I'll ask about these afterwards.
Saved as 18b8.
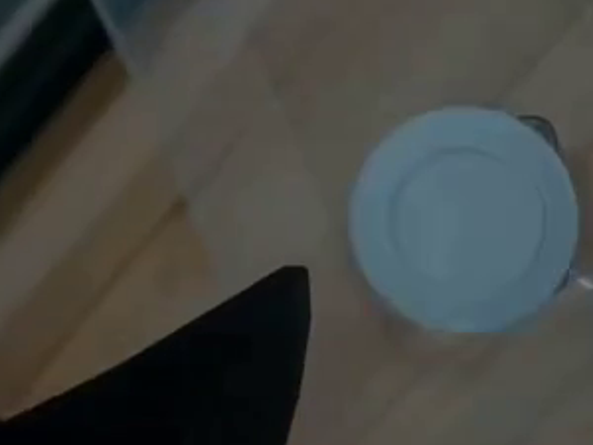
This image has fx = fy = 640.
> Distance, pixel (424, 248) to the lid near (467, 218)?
1.0 centimeters
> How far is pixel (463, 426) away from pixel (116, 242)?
15.6 centimeters
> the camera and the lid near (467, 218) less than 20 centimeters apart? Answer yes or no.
yes
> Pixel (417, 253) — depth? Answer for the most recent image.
12.3 centimeters
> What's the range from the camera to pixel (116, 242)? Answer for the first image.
27.7 centimeters
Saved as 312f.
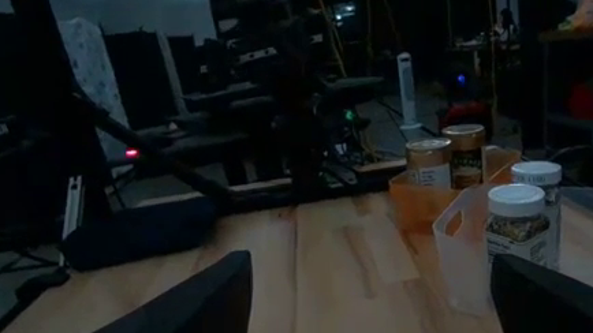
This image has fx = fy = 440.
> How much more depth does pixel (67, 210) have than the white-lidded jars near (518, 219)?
38.5 centimeters
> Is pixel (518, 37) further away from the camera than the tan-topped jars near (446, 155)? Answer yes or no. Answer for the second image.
yes
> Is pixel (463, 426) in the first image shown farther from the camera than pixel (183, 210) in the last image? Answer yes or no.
no
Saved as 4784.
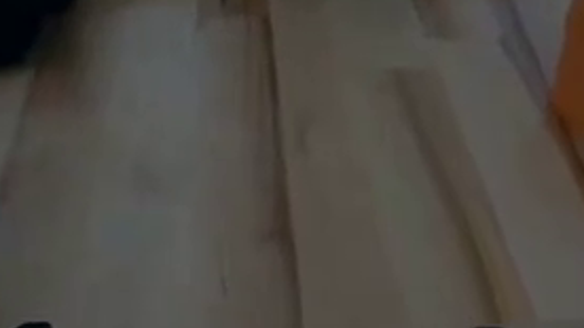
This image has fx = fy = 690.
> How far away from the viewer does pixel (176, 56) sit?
40.9 centimeters
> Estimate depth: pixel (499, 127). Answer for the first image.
11.6 centimeters
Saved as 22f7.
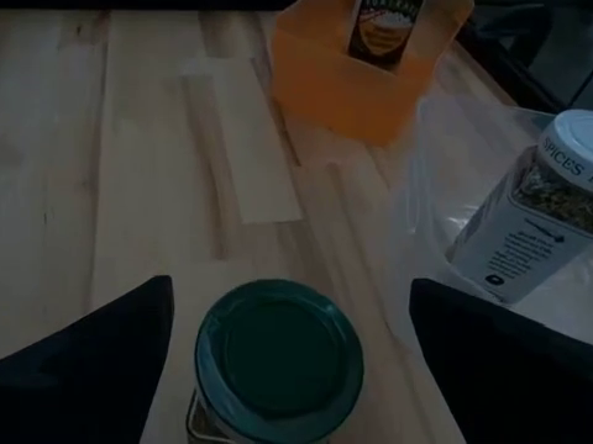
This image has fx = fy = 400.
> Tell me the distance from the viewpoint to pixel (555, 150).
18.4 centimeters
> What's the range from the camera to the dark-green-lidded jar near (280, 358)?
10.4 centimeters
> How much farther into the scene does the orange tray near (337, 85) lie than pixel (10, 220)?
8.0 centimeters
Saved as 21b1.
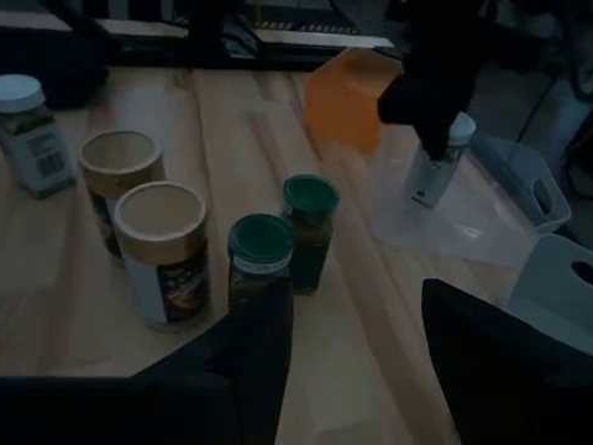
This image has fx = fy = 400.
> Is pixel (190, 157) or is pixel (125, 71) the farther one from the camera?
pixel (125, 71)
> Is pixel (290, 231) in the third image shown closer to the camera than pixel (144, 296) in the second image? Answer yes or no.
yes
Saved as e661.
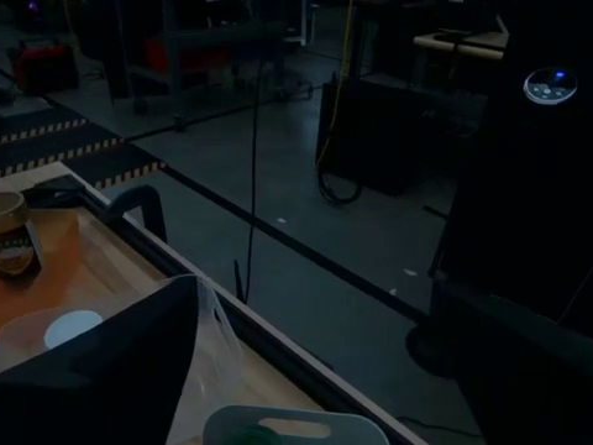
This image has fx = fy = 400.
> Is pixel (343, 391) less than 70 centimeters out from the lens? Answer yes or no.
yes
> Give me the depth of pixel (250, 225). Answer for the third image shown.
30.9 centimeters
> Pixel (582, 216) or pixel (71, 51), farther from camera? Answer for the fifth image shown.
pixel (582, 216)
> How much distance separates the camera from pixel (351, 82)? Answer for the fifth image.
64.9 centimeters
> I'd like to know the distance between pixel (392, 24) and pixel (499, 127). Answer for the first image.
12.9 centimeters
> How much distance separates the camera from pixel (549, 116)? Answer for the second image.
309.7 centimeters
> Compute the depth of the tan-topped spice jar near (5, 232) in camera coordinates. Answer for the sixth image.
45.0 centimeters
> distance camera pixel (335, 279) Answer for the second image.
49.3 centimeters
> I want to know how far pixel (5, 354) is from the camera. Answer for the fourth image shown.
18.6 centimeters
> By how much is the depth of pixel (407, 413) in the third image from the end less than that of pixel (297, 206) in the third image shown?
11.3 centimeters
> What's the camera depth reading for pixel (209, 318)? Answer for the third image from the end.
10.7 centimeters
